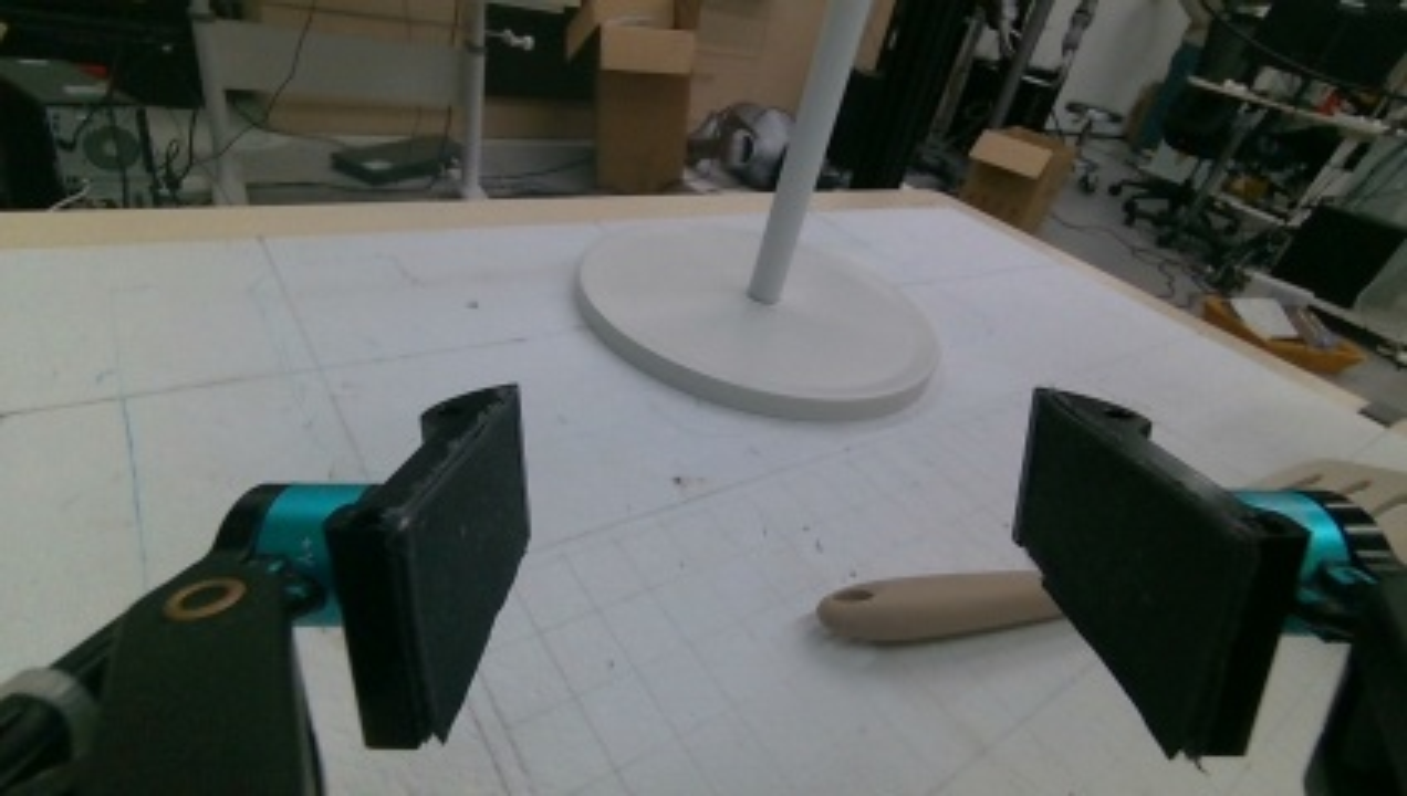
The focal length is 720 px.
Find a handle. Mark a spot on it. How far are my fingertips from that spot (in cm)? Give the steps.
Where the fingertips would meet: pixel (765, 445), depth ~ 11.4 cm
Handle: pixel (930, 605), depth ~ 23.6 cm
Forward = object depth - fingertip depth = 23.6 - 11.4 = 12.2 cm
Right of the fingertips ~ 6.5 cm
Down from the fingertips ~ 6.1 cm
Straight-line distance = sqrt(forward**2 + right**2 + down**2) = sqrt(12.2**2 + 6.5**2 + 6.1**2) = 15.1 cm
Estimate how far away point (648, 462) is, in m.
0.292
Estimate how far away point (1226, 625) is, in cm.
6.5
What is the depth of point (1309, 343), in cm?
241.5
